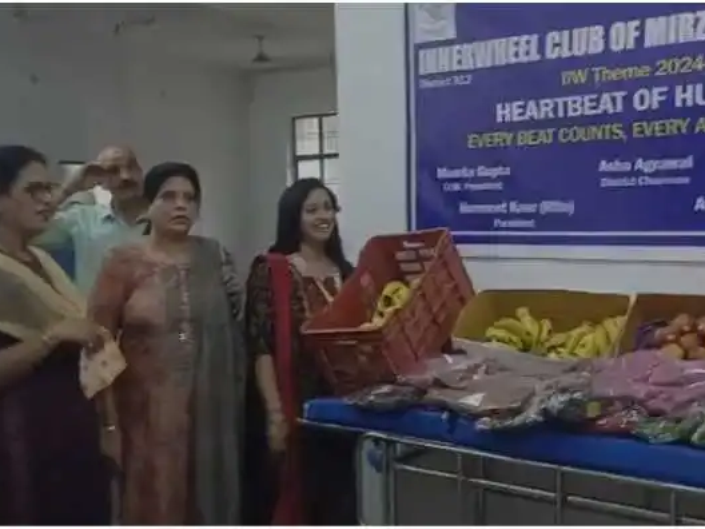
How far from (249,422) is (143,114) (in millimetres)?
633

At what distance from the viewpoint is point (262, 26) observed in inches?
77.1

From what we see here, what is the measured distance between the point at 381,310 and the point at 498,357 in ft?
0.81

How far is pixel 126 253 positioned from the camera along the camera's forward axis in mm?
1986

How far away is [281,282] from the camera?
80.6 inches

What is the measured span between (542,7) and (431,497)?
1.00 meters

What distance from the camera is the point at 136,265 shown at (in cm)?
199

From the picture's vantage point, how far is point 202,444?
2.05 meters

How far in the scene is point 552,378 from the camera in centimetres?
181

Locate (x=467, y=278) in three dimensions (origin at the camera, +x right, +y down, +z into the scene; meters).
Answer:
(0.23, 0.03, 2.06)

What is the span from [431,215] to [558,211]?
0.26 meters

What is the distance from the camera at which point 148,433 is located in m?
2.03

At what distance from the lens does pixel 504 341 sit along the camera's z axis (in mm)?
2016

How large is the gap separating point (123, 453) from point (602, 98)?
3.71 ft

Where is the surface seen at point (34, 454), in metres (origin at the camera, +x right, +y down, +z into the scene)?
(-0.60, 0.36, 1.98)

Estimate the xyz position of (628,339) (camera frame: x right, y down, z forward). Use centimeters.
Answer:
(50, 14, 187)

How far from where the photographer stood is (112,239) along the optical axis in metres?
1.99

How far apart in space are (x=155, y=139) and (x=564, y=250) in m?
0.81
